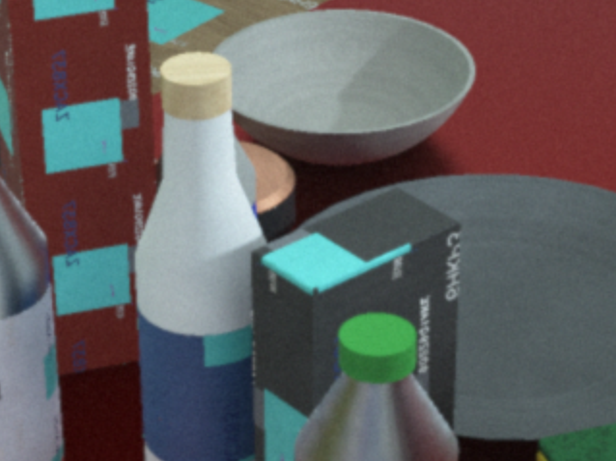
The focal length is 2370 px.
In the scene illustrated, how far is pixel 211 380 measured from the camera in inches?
41.33

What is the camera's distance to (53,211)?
3.813ft

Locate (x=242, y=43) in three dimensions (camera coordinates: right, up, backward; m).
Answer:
(-0.040, 0.115, -1.449)

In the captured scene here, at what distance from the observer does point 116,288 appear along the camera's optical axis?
3.926 feet

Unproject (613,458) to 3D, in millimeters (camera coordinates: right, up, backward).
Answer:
(140, -105, -1097)

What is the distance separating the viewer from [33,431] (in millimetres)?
1093

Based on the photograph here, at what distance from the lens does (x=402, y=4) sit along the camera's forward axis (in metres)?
1.583

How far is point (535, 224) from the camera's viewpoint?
1320mm

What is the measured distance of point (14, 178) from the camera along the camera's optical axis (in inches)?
46.09

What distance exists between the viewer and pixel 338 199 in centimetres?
136.4

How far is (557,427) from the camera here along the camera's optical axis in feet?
3.755
